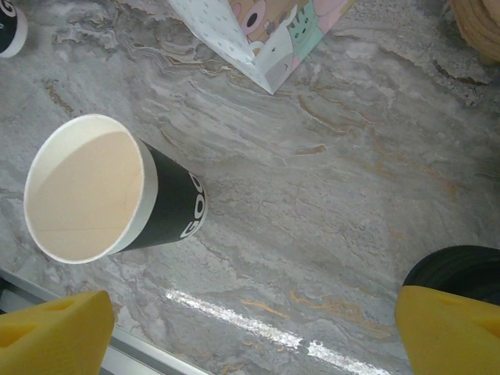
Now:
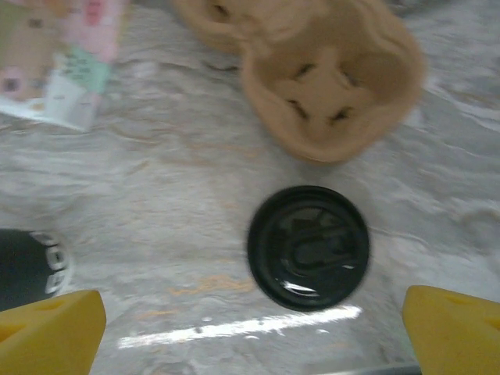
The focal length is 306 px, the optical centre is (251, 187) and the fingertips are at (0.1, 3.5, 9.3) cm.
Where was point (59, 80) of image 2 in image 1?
[282, 32]
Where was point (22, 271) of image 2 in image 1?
[176, 208]
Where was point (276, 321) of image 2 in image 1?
out of view
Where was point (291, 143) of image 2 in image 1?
out of view
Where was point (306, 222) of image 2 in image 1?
out of view
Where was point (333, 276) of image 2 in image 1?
out of view
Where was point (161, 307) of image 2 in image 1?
[273, 304]
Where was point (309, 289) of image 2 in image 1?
out of view
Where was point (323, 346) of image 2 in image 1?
out of view
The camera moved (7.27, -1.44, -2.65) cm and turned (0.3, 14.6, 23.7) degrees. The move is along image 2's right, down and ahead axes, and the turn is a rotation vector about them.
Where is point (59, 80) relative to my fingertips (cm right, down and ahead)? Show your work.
In image 1: (282, 32)
Lens distortion: small
With the camera's turn undone = (282, 32) rotated by (-0.3, -14.6, -23.7) degrees = (139, 46)
Disparity in x = 139 - 59 = 80 px
Pixels from centre = 139 - 251 = -112 px
Depth = (focal length · move right - pixels from centre · move ahead) / disparity = (306 · 7.27 - (-112) · (-2.65)) / 80 = (2224.62 - 296.8) / 80 = 1927.82 / 80 = 24.1 cm
Right of the camera ≈ -15.3 cm
Down from the camera ≈ -8.5 cm
From the fingertips = (right, down, depth) - fingertips = (-15.3, -8.5, 24.1) - (0.1, 3.5, 9.3) = (-15.4, -12.0, 14.8) cm
Between the fingers? no
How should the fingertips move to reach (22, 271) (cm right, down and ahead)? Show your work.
In image 1: (176, 208)
Lens distortion: small
With the camera's turn undone = (176, 208) rotated by (-0.3, -14.6, -23.7) degrees = (105, 260)
Disparity in x = 105 - 22 = 83 px
Pixels from centre = 105 - 251 = -146 px
Depth = (focal length · move right - pixels from centre · move ahead) / disparity = (306 · 7.27 - (-146) · (-2.65)) / 83 = (2224.62 - 386.9) / 83 = 1837.72 / 83 = 22.1 cm
Right of the camera ≈ -16.8 cm
Down from the camera ≈ 6.1 cm
From the fingertips = (right, down, depth) - fingertips = (-16.8, 6.1, 22.1) - (0.1, 3.5, 9.3) = (-16.9, 2.6, 12.8) cm
Between the fingers? no
